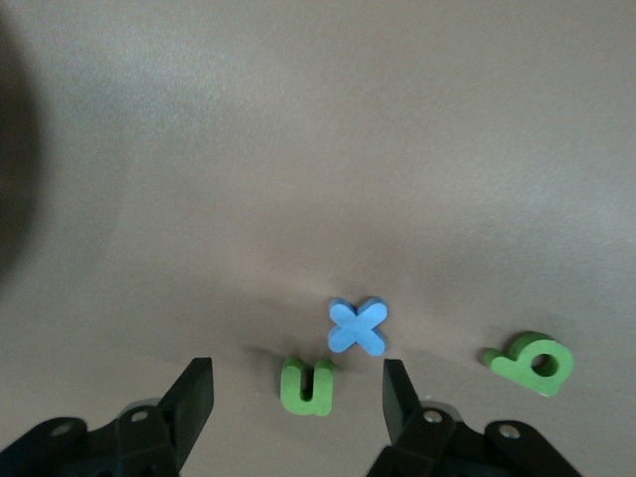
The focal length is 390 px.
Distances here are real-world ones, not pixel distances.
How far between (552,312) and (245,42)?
17.0 cm

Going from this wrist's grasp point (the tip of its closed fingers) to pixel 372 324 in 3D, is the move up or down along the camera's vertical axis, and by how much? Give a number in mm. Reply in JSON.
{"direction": "up", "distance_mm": 28}

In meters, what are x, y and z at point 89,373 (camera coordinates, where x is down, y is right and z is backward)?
(0.062, -0.109, -0.181)

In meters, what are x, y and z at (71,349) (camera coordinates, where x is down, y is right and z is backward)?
(0.050, -0.117, -0.179)

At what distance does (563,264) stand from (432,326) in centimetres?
6.1

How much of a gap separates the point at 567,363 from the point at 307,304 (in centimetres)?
11.4

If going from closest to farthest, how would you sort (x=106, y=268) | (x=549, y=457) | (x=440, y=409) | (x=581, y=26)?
(x=549, y=457), (x=440, y=409), (x=581, y=26), (x=106, y=268)

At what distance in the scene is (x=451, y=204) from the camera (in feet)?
0.522

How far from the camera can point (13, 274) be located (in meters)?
0.173

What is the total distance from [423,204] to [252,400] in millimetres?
119

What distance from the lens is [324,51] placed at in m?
0.150

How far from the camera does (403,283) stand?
0.546 ft

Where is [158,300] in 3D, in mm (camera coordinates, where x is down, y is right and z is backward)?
(26, -73, -173)

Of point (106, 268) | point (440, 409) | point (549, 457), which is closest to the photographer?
point (549, 457)

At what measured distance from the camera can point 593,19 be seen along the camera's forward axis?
0.473 feet

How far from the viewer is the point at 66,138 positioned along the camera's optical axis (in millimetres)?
161

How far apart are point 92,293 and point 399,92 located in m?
0.159

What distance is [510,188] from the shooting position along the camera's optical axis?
157 millimetres

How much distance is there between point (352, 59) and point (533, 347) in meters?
0.140

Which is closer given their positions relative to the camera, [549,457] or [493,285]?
[549,457]

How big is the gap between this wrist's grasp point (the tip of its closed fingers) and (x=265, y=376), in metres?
0.020

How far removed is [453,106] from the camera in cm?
15.2

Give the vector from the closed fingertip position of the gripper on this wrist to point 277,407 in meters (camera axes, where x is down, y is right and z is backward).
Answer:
(0.015, -0.010, -0.016)

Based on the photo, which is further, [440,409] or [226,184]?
[226,184]

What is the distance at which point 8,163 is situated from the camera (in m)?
0.163

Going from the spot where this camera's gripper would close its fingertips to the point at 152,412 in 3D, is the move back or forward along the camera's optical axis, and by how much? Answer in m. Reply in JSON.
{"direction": "back", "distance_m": 0.052}

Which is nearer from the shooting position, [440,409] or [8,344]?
[440,409]
